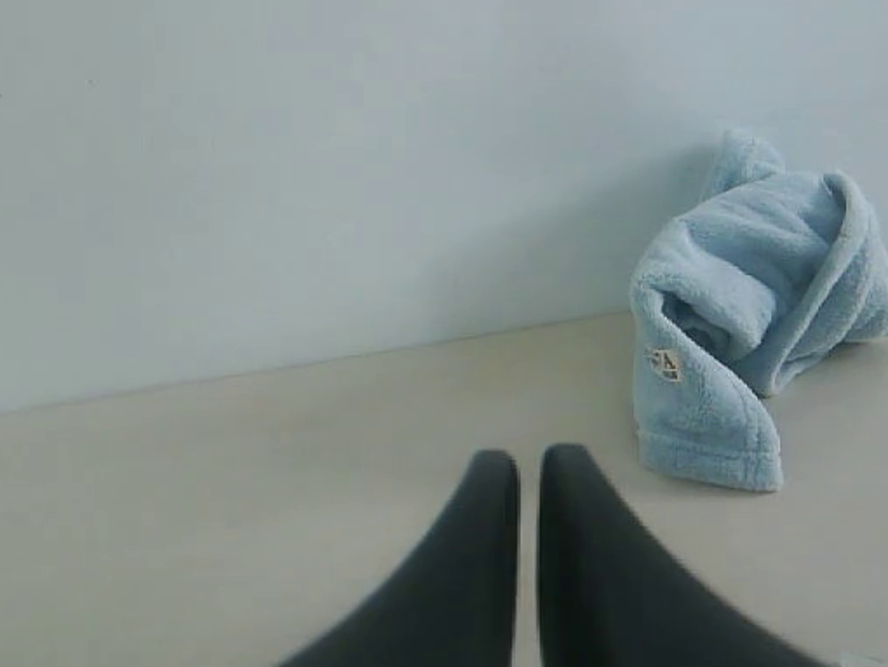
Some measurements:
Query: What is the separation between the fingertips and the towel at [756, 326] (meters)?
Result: About 0.418 meters.
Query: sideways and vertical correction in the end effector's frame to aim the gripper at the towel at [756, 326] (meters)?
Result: 0.135 meters to the right and 0.112 meters down.
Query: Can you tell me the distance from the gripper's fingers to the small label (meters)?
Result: About 0.379 meters.
